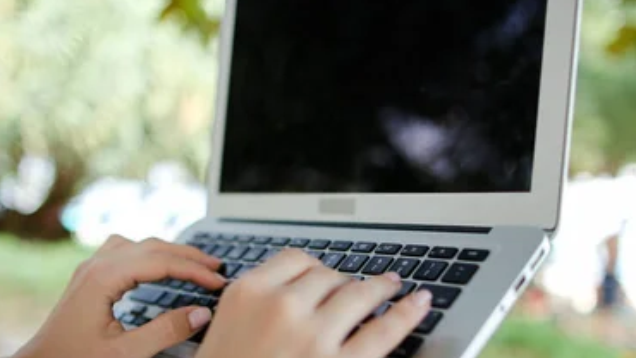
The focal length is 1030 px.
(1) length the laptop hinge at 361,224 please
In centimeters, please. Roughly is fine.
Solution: 21 cm
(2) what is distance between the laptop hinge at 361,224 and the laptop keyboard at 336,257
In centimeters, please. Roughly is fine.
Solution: 7 cm
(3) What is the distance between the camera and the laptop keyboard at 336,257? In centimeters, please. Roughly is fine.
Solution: 79 cm
